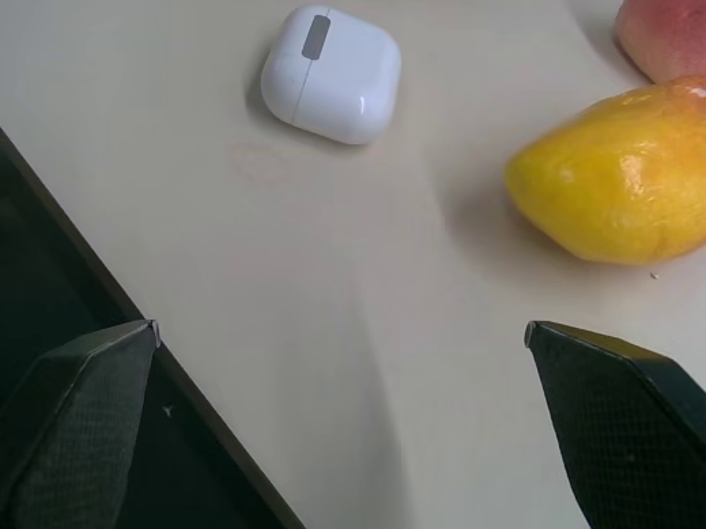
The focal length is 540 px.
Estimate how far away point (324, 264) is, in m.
0.172
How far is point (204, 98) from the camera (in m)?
0.194
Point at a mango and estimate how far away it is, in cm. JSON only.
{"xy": [642, 178], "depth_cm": 16.0}
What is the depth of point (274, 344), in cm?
15.7
